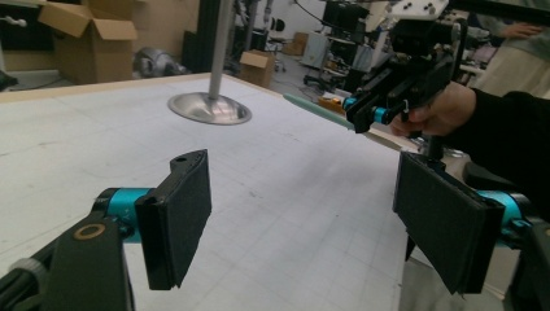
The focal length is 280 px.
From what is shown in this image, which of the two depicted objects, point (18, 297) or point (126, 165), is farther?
point (126, 165)

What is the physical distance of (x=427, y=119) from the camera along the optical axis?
336 millimetres

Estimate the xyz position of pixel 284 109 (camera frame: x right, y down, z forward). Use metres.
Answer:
(0.024, -0.097, 0.610)

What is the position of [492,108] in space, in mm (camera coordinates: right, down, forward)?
(253, -53, 322)

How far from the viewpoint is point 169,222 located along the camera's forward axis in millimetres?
69

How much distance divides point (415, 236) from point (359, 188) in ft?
0.96

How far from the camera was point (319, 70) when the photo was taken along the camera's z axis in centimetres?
384.6

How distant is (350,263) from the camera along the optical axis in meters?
0.25

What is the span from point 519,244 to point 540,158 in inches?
13.30

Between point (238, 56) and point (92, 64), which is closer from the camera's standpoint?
point (92, 64)

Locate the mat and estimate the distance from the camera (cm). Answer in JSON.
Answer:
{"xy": [273, 195], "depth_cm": 31.3}

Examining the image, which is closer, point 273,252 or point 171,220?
point 171,220

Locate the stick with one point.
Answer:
(314, 109)

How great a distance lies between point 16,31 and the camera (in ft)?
5.74

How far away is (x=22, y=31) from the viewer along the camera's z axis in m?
1.77

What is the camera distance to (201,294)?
7.48 inches

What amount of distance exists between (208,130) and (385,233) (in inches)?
11.08

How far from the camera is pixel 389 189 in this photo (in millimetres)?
387

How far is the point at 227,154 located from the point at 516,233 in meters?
0.33
